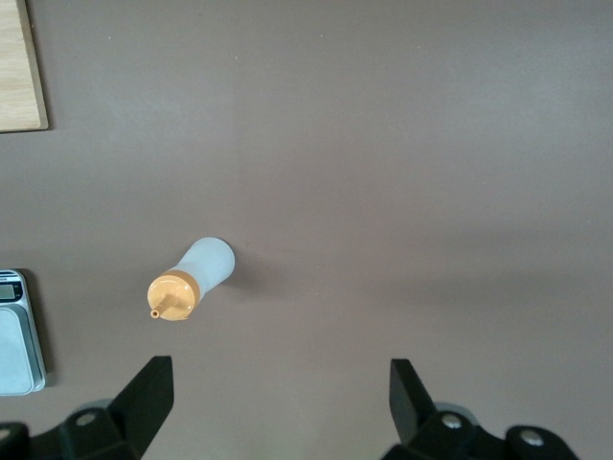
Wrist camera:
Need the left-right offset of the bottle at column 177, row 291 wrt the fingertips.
Should be 0.130 m left.

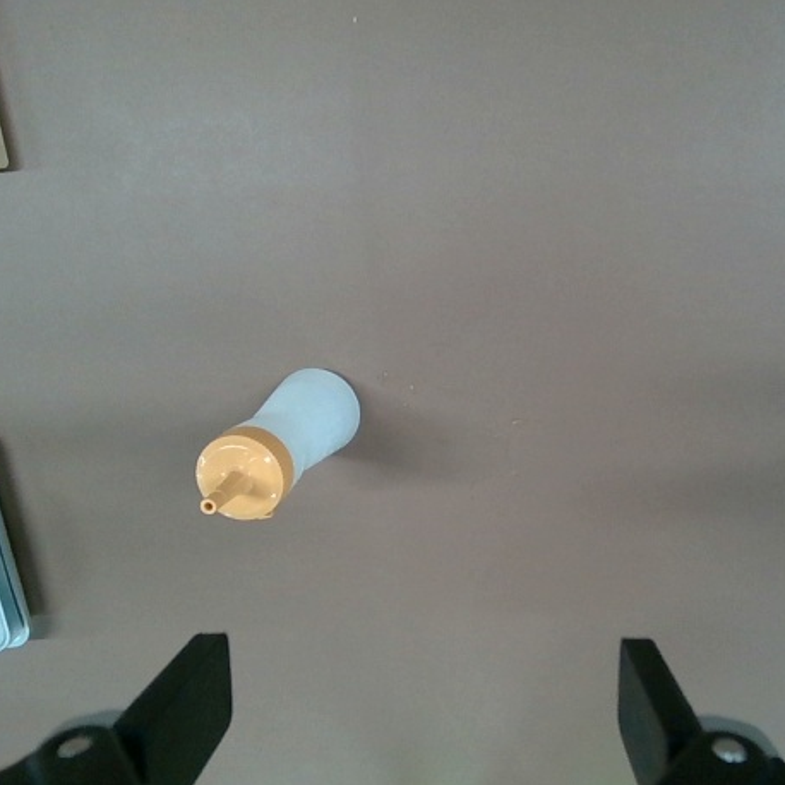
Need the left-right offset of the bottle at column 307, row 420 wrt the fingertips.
Should be 0.099 m left.

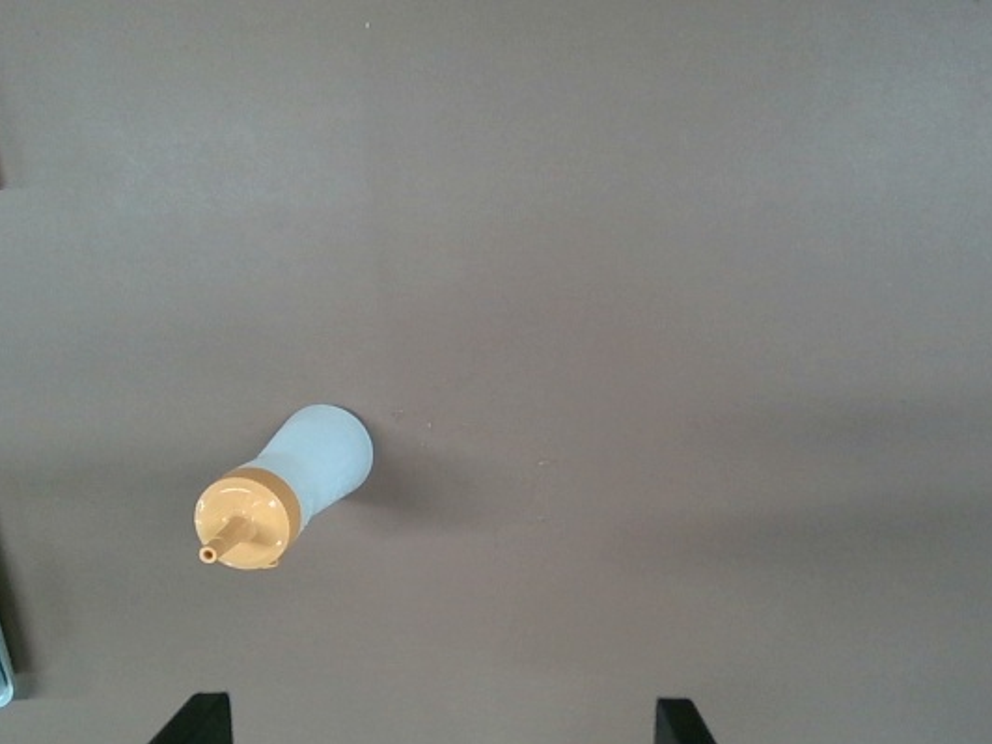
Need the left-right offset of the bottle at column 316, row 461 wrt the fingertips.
Should be 0.099 m left.

